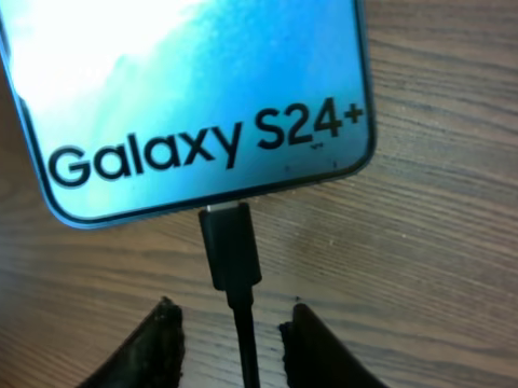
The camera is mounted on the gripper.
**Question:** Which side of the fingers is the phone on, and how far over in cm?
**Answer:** 1.0 cm left.

